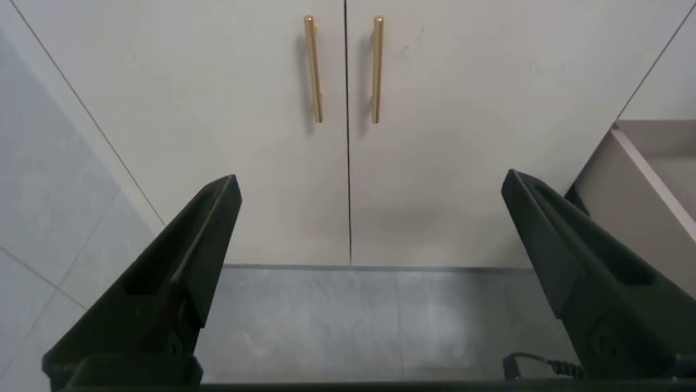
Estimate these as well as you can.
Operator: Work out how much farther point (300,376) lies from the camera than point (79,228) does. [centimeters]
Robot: That's about 21.6 centimetres.
